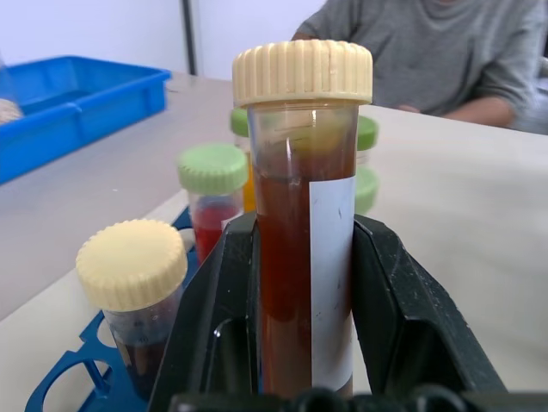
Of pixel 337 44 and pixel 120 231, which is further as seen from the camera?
pixel 120 231

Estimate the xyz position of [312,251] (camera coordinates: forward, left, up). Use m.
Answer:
(0.077, -0.009, -0.010)

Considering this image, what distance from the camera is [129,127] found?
482 mm

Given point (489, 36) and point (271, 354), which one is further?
point (489, 36)

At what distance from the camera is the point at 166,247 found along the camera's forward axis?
0.374 feet

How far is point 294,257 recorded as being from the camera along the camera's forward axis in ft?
0.255

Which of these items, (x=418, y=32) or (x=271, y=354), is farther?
(x=418, y=32)

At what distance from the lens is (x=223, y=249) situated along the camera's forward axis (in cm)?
7.4

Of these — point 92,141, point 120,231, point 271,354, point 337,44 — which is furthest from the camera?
point 92,141

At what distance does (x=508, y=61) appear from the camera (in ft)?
2.455

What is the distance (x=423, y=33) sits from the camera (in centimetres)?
76.7

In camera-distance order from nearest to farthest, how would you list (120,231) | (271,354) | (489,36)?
(271,354), (120,231), (489,36)

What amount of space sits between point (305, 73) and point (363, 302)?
0.051m

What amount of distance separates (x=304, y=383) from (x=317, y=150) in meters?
0.061

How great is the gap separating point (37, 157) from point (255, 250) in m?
0.392

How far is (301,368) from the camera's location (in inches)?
3.47

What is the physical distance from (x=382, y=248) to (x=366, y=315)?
0.016 metres

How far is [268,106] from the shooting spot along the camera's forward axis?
0.236 feet

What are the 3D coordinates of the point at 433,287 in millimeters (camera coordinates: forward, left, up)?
(64, -30, -16)

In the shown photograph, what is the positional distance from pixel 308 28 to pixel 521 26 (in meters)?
0.491

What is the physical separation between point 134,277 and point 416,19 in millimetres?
877

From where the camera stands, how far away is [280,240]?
7.9cm

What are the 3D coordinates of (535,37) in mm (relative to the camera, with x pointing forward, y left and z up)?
(732, -570, 367)
